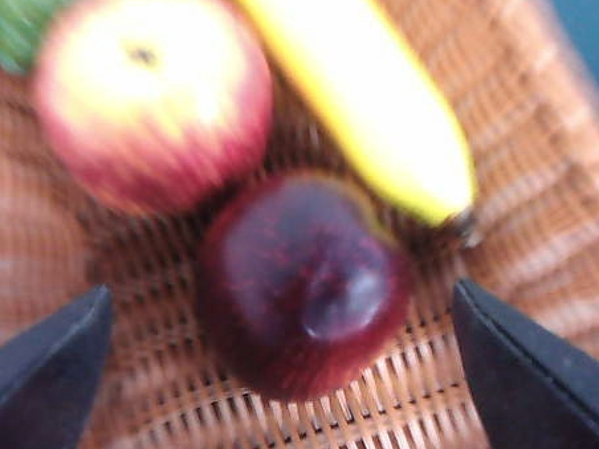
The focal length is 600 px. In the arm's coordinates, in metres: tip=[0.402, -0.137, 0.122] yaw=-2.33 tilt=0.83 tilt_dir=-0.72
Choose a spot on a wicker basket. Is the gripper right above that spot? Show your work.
Wicker basket: at (540, 235)
Going straight down, the gripper lands at: (294, 328)
Offset right in the picture ~ 0.074 m
Offset up in the picture ~ 0.032 m
Picture right, in the arm's axes = (cos(yaw), sin(yaw)) = (cos(-2.33), sin(-2.33)) = (-0.688, -0.725)
Picture up, in the arm's axes = (-sin(yaw), cos(yaw)) = (0.725, -0.688)
Move = offset right * picture right + offset up * picture up = 0.074 * (-0.688, -0.725) + 0.032 * (0.725, -0.688) = (-0.028, -0.076) m
Target = tip + move = (0.402, -0.137) + (-0.028, -0.076) = (0.374, -0.213) m
Distance to move = sqrt((-0.028)**2 + (-0.076)**2) = 0.081 m
Lined up (within 0.02 m)? 0.081 >= 0.02, so no
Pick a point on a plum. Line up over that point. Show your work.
Plum: at (301, 294)
Going straight down, the gripper lands at: (294, 328)
Offset right in the picture ~ 0.002 m
Offset up in the picture ~ 0.008 m
Picture right, in the arm's axes = (cos(yaw), sin(yaw)) = (cos(-2.33), sin(-2.33)) = (-0.688, -0.725)
Picture up, in the arm's axes = (-sin(yaw), cos(yaw)) = (0.725, -0.688)
Move = offset right * picture right + offset up * picture up = 0.002 * (-0.688, -0.725) + 0.008 * (0.725, -0.688) = (0.004, -0.007) m
Target = tip + move = (0.402, -0.137) + (0.004, -0.007) = (0.406, -0.144) m
Distance to move = sqrt(0.004**2 + (-0.007)**2) = 0.008 m
Lined up before the move (within 0.02 m)? 0.008 < 0.02, so yes
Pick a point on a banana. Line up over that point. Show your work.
Banana: at (301, 9)
Going straight down, the gripper lands at: (294, 328)
Offset right in the picture ~ 0.003 m
Offset up in the picture ~ 0.102 m
Picture right, in the arm's axes = (cos(yaw), sin(yaw)) = (cos(-2.33), sin(-2.33)) = (-0.688, -0.725)
Picture up, in the arm's axes = (-sin(yaw), cos(yaw)) = (0.725, -0.688)
Move = offset right * picture right + offset up * picture up = 0.003 * (-0.688, -0.725) + 0.102 * (0.725, -0.688) = (0.072, -0.072) m
Target = tip + move = (0.402, -0.137) + (0.072, -0.072) = (0.474, -0.209) m
Distance to move = sqrt(0.072**2 + (-0.072)**2) = 0.102 m
Lined up before the move (within 0.02 m)? 0.102 >= 0.02, so no
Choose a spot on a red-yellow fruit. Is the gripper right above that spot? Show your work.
Red-yellow fruit: at (153, 89)
Going straight down, the gripper lands at: (294, 328)
Offset right in the picture ~ -0.037 m
Offset up in the picture ~ 0.060 m
Picture right, in the arm's axes = (cos(yaw), sin(yaw)) = (cos(-2.33), sin(-2.33)) = (-0.688, -0.725)
Picture up, in the arm's axes = (-sin(yaw), cos(yaw)) = (0.725, -0.688)
Move = offset right * picture right + offset up * picture up = -0.037 * (-0.688, -0.725) + 0.060 * (0.725, -0.688) = (0.069, -0.014) m
Target = tip + move = (0.402, -0.137) + (0.069, -0.014) = (0.471, -0.151) m
Distance to move = sqrt(0.069**2 + (-0.014)**2) = 0.070 m
Lined up (within 0.02 m)? 0.070 >= 0.02, so no
